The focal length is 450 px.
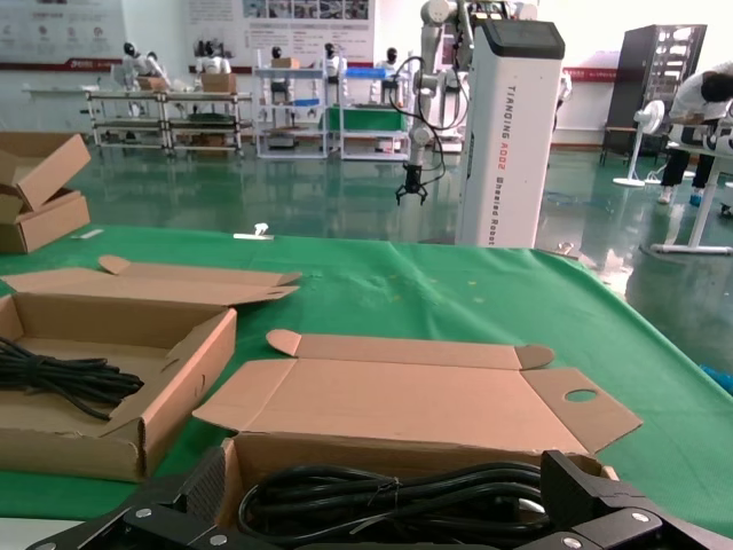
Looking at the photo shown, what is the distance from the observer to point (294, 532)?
0.860 ft

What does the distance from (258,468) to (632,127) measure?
578.5 centimetres

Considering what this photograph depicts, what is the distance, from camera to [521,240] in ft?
5.488

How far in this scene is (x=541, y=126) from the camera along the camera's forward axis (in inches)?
59.56

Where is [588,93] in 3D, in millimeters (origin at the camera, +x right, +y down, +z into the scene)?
(2732, -2285, 5537)

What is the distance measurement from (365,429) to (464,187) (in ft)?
5.068

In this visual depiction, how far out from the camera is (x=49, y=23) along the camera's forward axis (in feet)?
19.667

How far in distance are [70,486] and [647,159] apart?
5.957 meters

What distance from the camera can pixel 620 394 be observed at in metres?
0.415

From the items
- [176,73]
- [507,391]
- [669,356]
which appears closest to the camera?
[507,391]

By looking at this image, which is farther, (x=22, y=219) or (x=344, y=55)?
(x=344, y=55)

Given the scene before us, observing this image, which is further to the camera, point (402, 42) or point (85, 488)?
point (402, 42)

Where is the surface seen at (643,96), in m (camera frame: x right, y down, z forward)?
(2.975, -1.952, 4.810)

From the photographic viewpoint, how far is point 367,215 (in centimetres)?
355.8

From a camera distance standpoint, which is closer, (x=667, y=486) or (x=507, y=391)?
(x=667, y=486)

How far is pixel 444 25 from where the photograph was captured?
1.796 metres

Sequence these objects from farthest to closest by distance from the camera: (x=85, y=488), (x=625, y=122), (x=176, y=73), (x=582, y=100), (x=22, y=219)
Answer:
(x=176, y=73), (x=582, y=100), (x=625, y=122), (x=22, y=219), (x=85, y=488)

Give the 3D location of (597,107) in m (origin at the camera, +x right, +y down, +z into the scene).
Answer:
(2.865, -2.128, 5.573)

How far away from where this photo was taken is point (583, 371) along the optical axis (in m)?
0.451

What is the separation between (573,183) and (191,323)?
15.518ft

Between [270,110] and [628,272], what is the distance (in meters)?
4.907

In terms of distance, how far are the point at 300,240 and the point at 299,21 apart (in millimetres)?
6191

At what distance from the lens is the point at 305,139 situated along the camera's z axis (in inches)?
238.29
